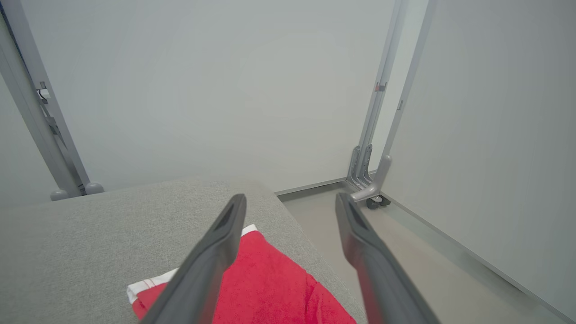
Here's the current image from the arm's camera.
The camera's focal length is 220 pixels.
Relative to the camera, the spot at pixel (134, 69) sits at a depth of 50.7 cm.
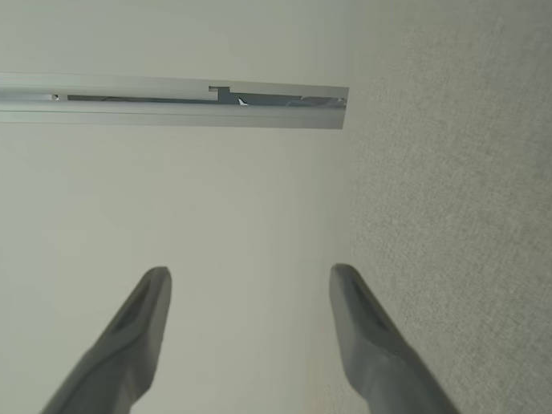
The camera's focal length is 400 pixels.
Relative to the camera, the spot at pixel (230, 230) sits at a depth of 76.8 cm.
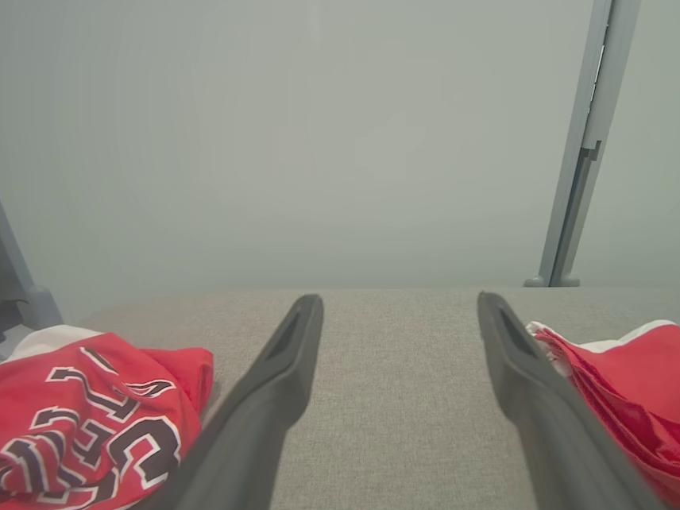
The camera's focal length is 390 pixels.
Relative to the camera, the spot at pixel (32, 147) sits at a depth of 69.4 cm.
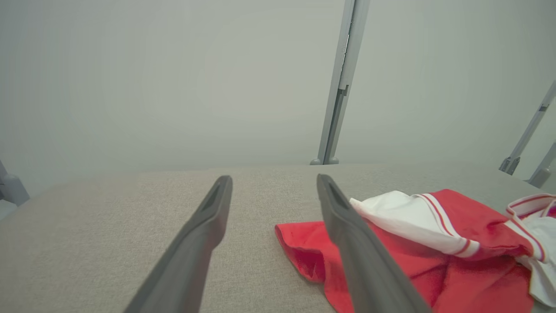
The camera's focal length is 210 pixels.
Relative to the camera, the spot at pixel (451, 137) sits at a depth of 87.1 cm.
